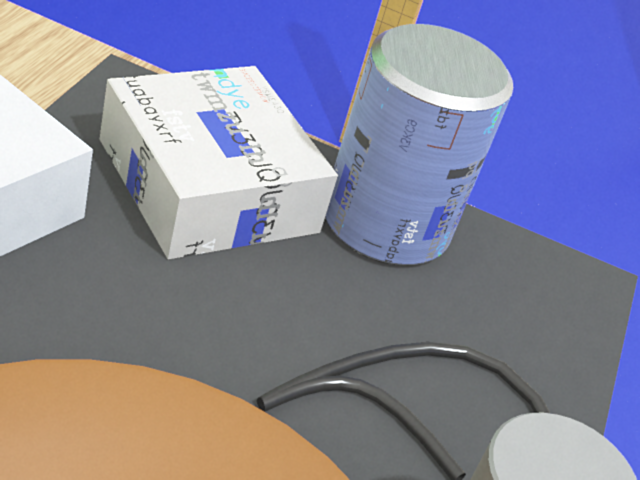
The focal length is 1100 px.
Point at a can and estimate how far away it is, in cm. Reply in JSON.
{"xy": [416, 142], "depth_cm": 53.5}
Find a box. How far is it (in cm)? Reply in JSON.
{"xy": [214, 160], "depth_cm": 55.4}
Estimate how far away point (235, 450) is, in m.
0.454
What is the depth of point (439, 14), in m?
2.500
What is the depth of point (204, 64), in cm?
211.4
